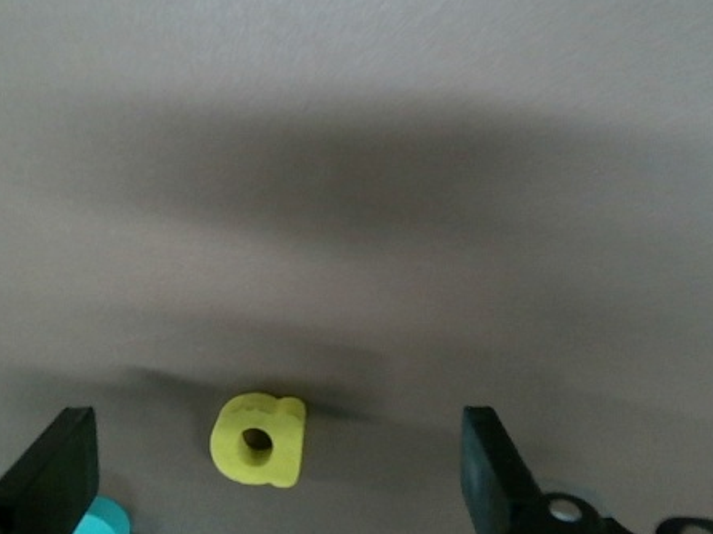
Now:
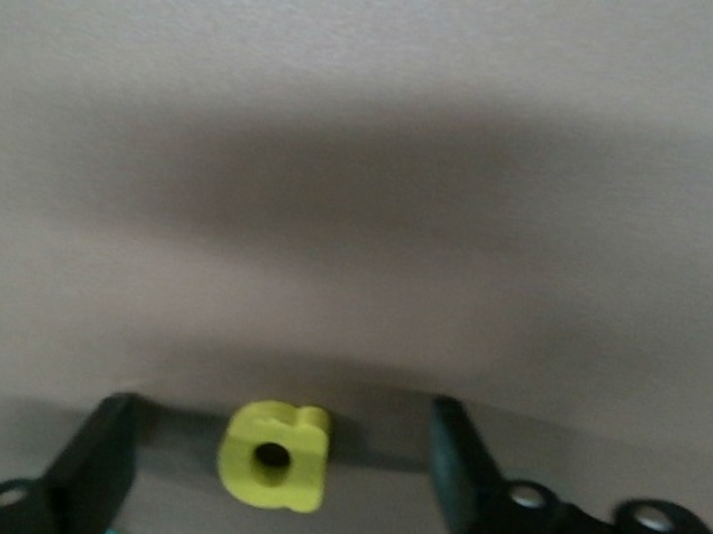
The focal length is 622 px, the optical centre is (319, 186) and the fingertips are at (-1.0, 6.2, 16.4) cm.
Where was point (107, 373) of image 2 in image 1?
[110, 345]
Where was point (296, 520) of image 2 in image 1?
[279, 495]
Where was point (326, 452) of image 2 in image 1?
[306, 434]
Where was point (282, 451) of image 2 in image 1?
[264, 436]
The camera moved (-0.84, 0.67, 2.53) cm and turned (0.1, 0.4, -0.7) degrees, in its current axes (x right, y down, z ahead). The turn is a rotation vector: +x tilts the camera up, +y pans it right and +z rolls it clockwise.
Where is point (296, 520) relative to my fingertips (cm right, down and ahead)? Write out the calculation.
In image 1: (279, 495)
Lens distortion: small
Without the rotation = (279, 495) rotated by (-0.1, -0.4, 0.7) degrees = (271, 496)
Disparity in x = 271 - 296 = -25 px
Pixels from centre = 271 - 319 = -48 px
Depth = (focal length * move right - pixels from centre * move ahead) / disparity = (622 * (-0.84) - (-48) * 2.53) / (-25) = (-522.48 - (-121.44)) / (-25) = -401.04 / (-25) = 16.0 cm
Right of the camera = (x - centre x) * depth / focal length = (296 - 319) * 16.0 / 622 = -0.6 cm
Down from the camera = (y - centre y) * depth / focal length = (520 - 186) * 16.0 / 622 = 8.6 cm
From the fingertips = (right, down, depth) - fingertips = (-0.6, 8.6, 16.0) - (-1.0, 6.2, 16.4) = (0.4, 2.4, -0.4) cm
Between the fingers? no
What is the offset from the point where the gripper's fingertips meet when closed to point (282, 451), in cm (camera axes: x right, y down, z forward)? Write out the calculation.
In image 1: (264, 436)
Lens distortion: small
Without the rotation = (264, 436) rotated by (-0.1, -0.4, 0.7) degrees = (257, 437)
Disparity in x = 257 - 282 = -25 px
Pixels from centre = 257 - 319 = -62 px
Depth = (focal length * move right - pixels from centre * move ahead) / disparity = (622 * (-0.84) - (-62) * 2.53) / (-25) = (-522.48 - (-156.86)) / (-25) = -365.62 / (-25) = 14.6 cm
Right of the camera = (x - centre x) * depth / focal length = (282 - 319) * 14.6 / 622 = -0.9 cm
Down from the camera = (y - centre y) * depth / focal length = (451 - 186) * 14.6 / 622 = 6.2 cm
From the fingertips = (right, down, depth) - fingertips = (-0.9, 6.2, 14.6) - (-1.0, 6.2, 16.4) = (0.1, 0.0, -1.8) cm
Between the fingers? yes
